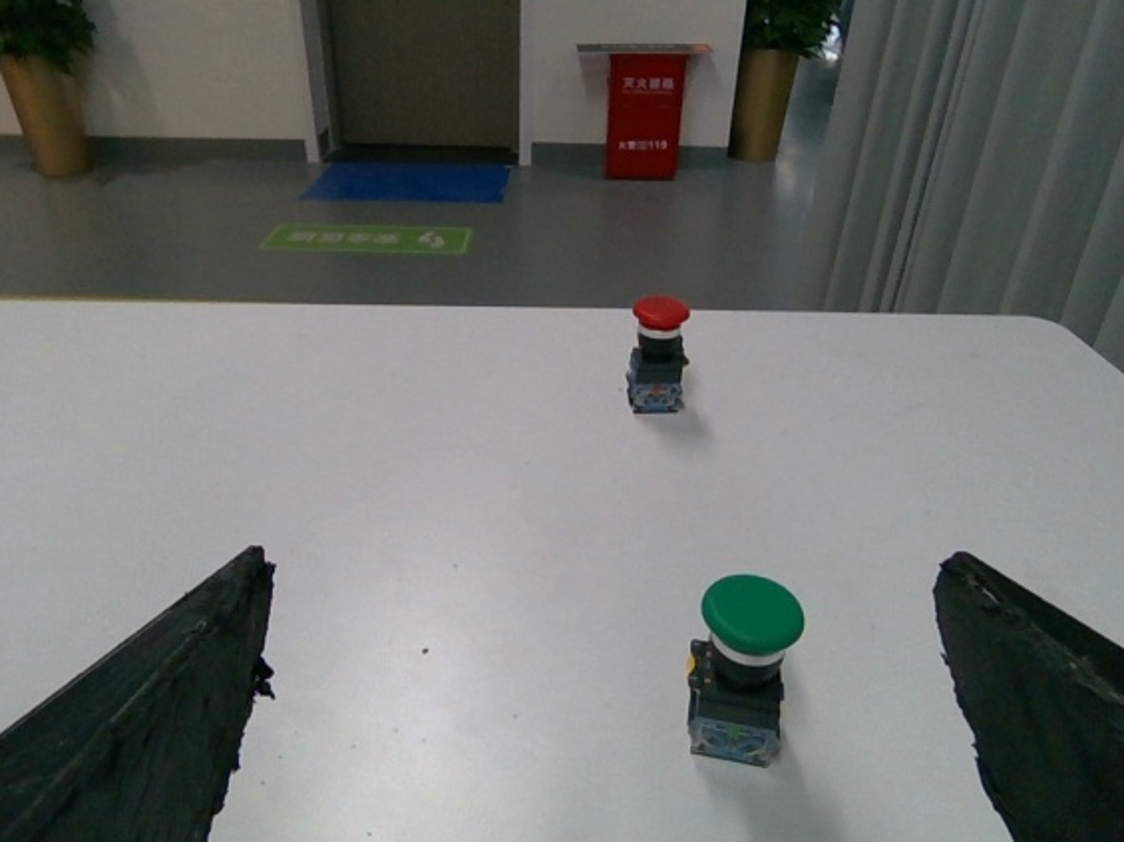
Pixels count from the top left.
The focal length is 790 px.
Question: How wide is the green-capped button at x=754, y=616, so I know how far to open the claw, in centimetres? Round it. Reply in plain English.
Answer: The physical width of the green-capped button at x=754, y=616 comes out to 4 cm.

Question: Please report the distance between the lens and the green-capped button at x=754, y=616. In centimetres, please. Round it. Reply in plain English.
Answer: The distance from the camera to the green-capped button at x=754, y=616 is 28 cm.

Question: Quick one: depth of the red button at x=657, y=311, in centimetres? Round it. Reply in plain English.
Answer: The distance between the lens and the red button at x=657, y=311 is 53 cm.

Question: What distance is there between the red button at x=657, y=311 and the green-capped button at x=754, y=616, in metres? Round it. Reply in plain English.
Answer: Measured in 3D, the distance from the red button at x=657, y=311 to the green-capped button at x=754, y=616 is 0.28 m.

